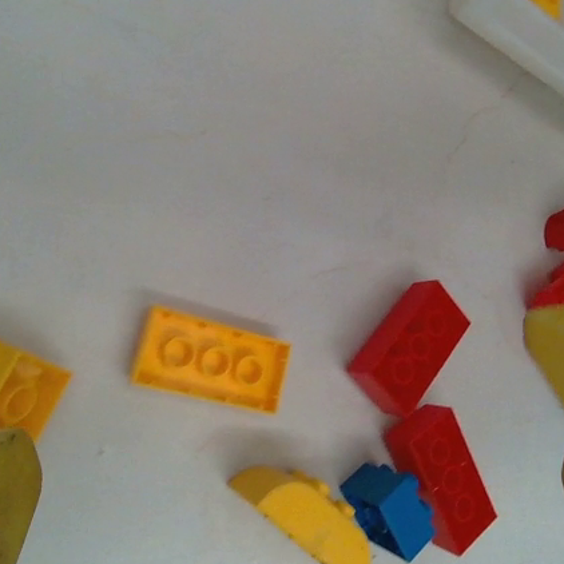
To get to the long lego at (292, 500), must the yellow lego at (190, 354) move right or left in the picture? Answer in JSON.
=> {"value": "right"}
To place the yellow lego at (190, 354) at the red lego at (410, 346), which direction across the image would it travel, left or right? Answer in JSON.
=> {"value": "right"}
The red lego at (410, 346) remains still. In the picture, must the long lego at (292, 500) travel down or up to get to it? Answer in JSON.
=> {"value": "up"}
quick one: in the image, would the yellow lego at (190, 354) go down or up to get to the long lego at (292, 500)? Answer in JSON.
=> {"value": "down"}
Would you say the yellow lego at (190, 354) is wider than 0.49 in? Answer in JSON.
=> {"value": true}
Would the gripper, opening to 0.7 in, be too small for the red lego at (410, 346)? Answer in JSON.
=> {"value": true}
